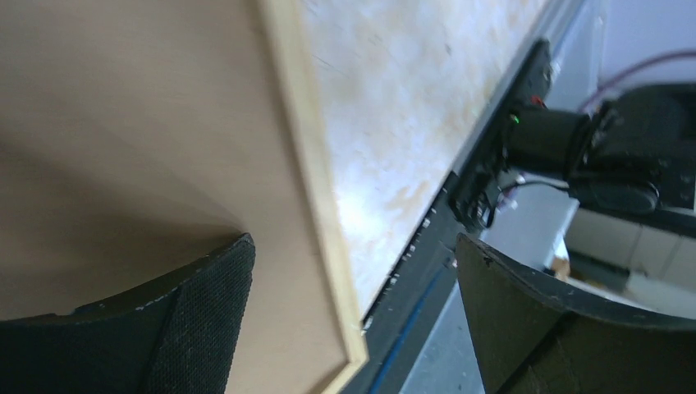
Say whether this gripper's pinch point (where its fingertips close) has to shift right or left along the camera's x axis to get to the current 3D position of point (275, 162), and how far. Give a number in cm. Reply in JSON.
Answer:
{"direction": "left", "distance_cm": 3.5}

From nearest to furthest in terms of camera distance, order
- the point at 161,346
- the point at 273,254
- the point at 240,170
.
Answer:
the point at 161,346
the point at 240,170
the point at 273,254

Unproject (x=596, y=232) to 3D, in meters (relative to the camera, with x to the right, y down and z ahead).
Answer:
(2.260, 0.333, 3.274)

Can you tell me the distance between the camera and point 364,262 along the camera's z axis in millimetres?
240

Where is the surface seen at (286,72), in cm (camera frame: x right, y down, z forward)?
(-2.9, -5.4, 15.2)

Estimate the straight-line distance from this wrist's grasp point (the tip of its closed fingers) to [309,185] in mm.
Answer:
46

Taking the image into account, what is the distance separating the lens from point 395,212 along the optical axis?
25.0 cm

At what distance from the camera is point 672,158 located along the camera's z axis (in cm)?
22.5

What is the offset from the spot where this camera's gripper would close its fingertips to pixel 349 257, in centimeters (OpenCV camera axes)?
(-0.3, 1.9, 7.6)

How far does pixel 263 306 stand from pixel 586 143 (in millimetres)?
273

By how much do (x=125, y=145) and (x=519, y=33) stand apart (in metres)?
0.333

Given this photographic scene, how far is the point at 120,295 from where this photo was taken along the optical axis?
0.279 ft

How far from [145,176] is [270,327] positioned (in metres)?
0.107

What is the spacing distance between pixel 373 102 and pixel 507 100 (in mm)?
186

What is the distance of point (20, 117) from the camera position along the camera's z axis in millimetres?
94

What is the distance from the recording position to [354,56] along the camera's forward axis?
0.179m

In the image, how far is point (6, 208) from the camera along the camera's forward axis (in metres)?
0.096

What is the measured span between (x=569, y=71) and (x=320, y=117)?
0.423m

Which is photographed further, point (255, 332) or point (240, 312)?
point (255, 332)

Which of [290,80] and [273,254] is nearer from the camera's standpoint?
[290,80]

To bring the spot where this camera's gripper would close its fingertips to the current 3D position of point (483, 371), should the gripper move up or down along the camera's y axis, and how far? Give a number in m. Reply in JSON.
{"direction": "down", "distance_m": 0.039}

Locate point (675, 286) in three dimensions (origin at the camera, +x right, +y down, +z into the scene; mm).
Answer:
(2628, 726, 2861)

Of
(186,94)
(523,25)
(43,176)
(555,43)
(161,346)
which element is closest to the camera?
(161,346)

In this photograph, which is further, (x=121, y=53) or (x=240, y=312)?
(x=240, y=312)

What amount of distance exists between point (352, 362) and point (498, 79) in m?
0.267

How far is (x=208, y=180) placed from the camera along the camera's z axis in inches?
5.40

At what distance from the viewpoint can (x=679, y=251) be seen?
2.854m
